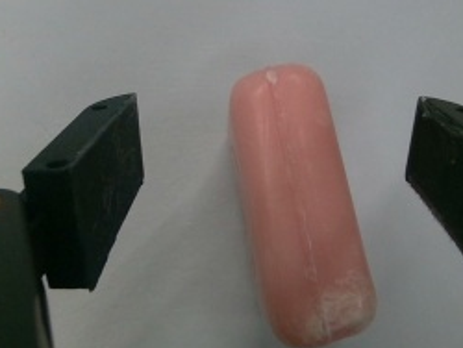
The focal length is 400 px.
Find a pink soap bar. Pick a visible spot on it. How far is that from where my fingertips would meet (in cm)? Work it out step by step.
Where the fingertips would meet: at (267, 114), depth ≈ 10.8 cm
Pink soap bar: at (313, 278), depth ≈ 10.2 cm
Ahead = object depth - fingertip depth = 10.2 - 10.8 = -0.6 cm
Right of the fingertips ≈ 1.1 cm
Down from the fingertips ≈ 4.2 cm
Total distance = √(ahead² + right² + down²) = √((-0.6)² + 1.1² + 4.2²) = 4.4 cm
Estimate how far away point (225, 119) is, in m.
0.170
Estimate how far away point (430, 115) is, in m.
0.097
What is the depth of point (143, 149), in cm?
16.5
